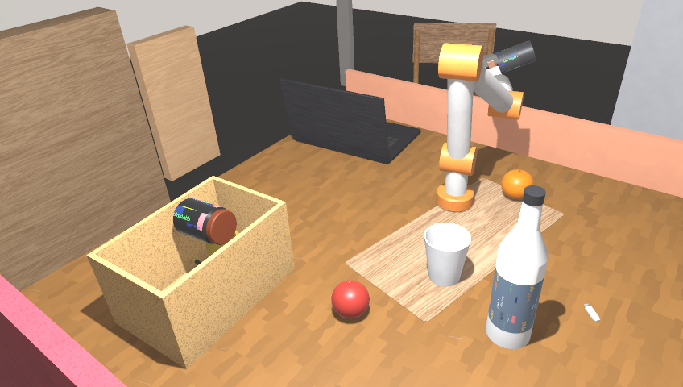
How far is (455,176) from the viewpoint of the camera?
3.850 ft

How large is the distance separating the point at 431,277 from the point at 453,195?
266 millimetres

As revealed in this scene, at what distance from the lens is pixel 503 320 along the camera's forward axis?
0.843m

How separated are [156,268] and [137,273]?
1.73 inches

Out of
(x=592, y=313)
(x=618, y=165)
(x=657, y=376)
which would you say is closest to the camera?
(x=657, y=376)

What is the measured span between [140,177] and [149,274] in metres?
1.370

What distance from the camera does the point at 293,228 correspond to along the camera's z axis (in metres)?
1.188

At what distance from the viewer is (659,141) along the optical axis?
4.068 ft

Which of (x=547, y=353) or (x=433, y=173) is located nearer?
(x=547, y=353)

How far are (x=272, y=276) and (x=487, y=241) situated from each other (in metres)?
0.474

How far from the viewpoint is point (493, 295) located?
2.781ft

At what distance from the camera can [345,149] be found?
1.463 m

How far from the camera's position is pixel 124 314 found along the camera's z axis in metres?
0.914

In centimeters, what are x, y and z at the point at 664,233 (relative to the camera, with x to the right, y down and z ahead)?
(70.6, 8.7, 110.6)

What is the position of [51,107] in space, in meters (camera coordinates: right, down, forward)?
(-1.060, -0.313, 1.847)

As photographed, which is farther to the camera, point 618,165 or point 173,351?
point 618,165

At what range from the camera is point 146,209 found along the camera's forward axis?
2320 mm
